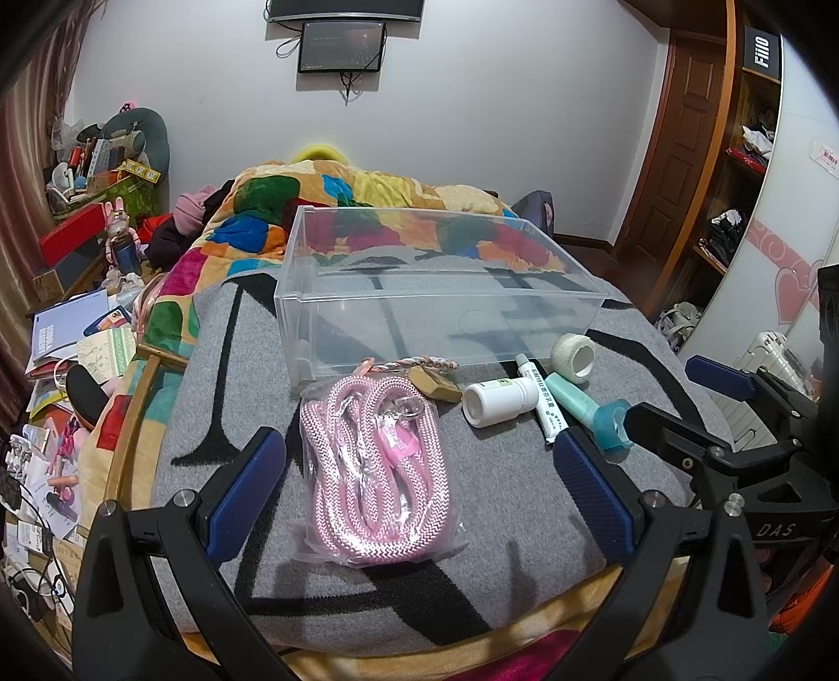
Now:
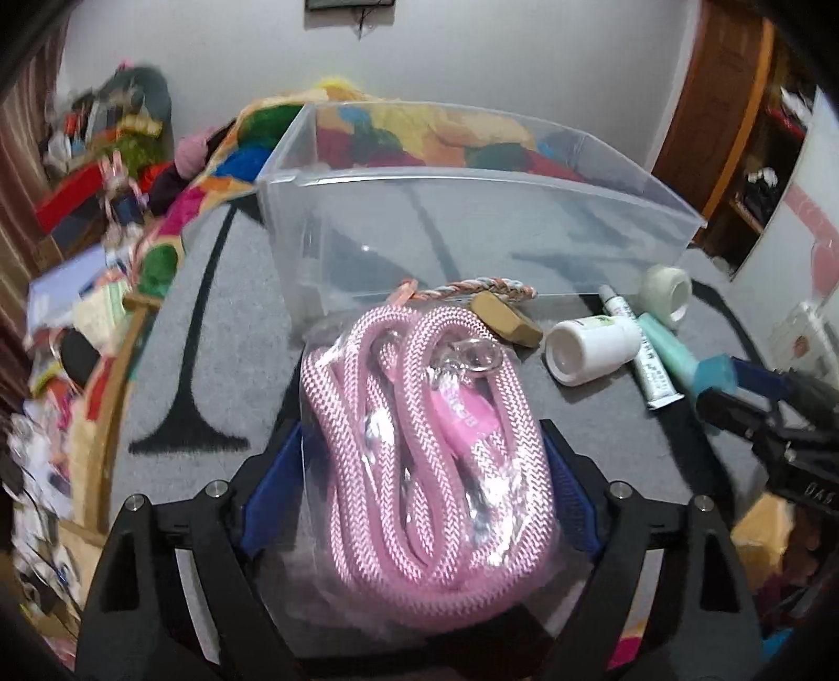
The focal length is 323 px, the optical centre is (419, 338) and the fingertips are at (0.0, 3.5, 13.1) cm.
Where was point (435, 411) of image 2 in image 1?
[380, 440]
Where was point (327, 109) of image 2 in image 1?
[317, 212]
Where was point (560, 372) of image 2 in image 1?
[471, 418]
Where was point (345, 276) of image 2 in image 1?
[327, 353]
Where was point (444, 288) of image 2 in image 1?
[391, 364]
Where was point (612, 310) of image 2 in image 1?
[523, 373]
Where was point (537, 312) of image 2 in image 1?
[462, 376]
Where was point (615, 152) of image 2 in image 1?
[548, 239]
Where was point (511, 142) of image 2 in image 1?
[479, 215]
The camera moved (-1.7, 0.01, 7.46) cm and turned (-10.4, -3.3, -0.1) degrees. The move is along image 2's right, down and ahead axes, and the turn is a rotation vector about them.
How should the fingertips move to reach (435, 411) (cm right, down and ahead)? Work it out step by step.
Same point in image 1: (380, 440)
Lens distortion: too large to triangulate
Depth by eye ≈ 10.6 cm
Right of the camera = (x - centre x) × depth / focal length = (435 - 419) × 10.6 / 323 = 0.5 cm
Down from the camera = (y - centre y) × depth / focal length = (411 - 338) × 10.6 / 323 = 2.4 cm
From the fingertips = (right, down, depth) - fingertips = (0.5, 2.4, 10.6) - (0.0, 3.5, 13.1) = (0.5, -1.1, -2.5) cm
Would closing now pinch that exact spot? maybe
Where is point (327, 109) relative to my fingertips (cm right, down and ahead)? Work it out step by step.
Same point in image 1: (317, 212)
Lens distortion: too large to triangulate
Depth by eye ≈ 18.8 cm
Right of the camera ≈ -6.8 cm
Down from the camera ≈ -17.0 cm
From the fingertips = (right, down, depth) - fingertips = (-6.8, -17.0, 18.8) - (0.0, 3.5, 13.1) = (-6.8, -20.5, 5.7) cm
Would closing now pinch that exact spot? no
